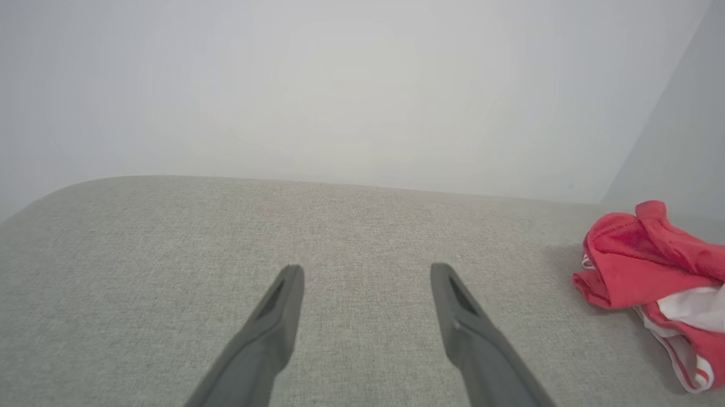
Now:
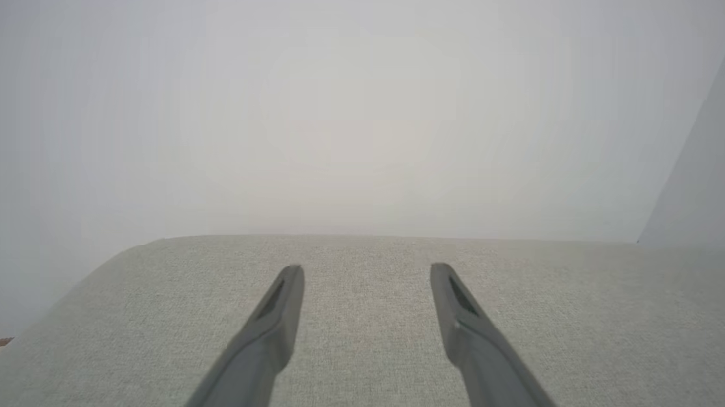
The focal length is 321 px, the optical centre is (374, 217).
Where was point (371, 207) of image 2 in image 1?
[338, 157]
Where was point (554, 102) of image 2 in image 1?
[531, 54]
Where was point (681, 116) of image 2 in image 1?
[652, 80]
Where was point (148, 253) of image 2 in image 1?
[84, 191]
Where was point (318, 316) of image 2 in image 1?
[270, 256]
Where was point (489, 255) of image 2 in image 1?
[454, 204]
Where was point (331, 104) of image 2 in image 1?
[296, 38]
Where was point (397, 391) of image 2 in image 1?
[350, 327]
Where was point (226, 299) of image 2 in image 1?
[169, 237]
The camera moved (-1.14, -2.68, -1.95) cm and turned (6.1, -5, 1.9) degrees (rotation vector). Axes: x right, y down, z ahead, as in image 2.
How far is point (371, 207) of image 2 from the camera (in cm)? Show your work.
In image 1: (338, 157)
Lens distortion: small
Corrected for the turn = (338, 157) rotated by (-6.1, 5, -1.9) degrees = (365, 193)
Parallax in y = 193 - 207 = -14 px
Pixels from centre = 193 - 217 = -24 px
Depth = (focal length × move down - pixels from centre × move ahead) / parallax = (321 × (-2.68) - (-24) × (-1.95)) / (-14) = (-860.28 - 46.8) / (-14) = -907.08 / (-14) = 64.8 cm
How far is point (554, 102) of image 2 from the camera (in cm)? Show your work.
In image 1: (531, 54)
Lens distortion: small
Corrected for the turn = (531, 54) rotated by (-6.1, 5, -1.9) degrees = (554, 83)
Parallax in y = 83 - 102 = -19 px
Pixels from centre = 83 - 217 = -134 px
Depth = (focal length × move down - pixels from centre × move ahead) / parallax = (321 × (-2.68) - (-134) × (-1.95)) / (-19) = (-860.28 - 261.3) / (-19) = -1121.58 / (-19) = 59.0 cm
